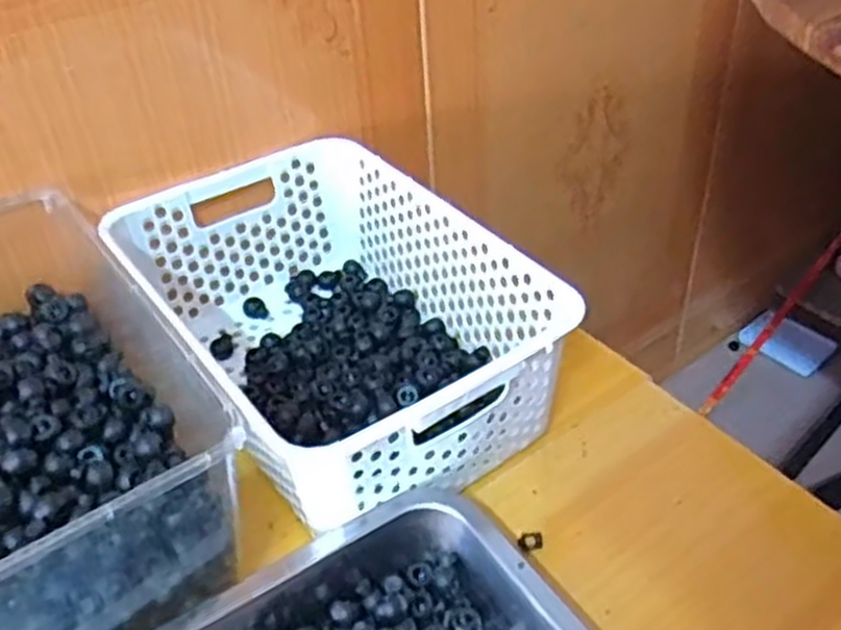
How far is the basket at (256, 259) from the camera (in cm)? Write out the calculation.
Edges: (252, 160), (475, 482)
True size: about 27.2 cm
Size in pixels = sqrt((475 - 252)^2 + (482 - 160)^2) = 392 px
Focal length: about 840 px
Distance = focal length * true size / size in pixels = 840 * 27.2 / 392 = 58.3 cm
